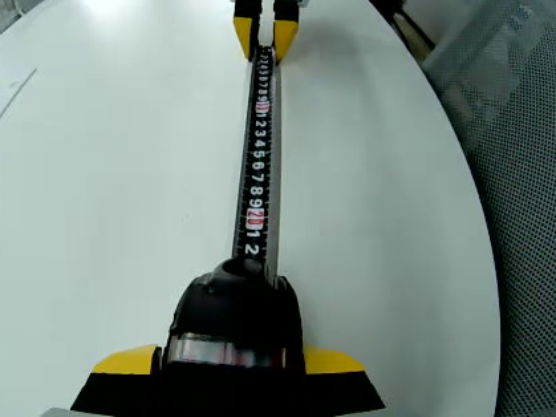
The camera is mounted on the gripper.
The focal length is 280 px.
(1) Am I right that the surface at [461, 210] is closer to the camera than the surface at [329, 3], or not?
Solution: yes
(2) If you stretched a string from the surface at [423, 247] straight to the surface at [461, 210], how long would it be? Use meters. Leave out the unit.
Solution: 0.055
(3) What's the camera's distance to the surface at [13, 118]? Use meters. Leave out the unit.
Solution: 0.243
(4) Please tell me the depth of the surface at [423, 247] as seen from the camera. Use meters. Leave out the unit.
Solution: 0.179
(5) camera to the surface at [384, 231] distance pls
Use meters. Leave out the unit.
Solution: 0.183
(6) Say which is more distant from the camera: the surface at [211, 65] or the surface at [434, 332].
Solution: surface at [211, 65]
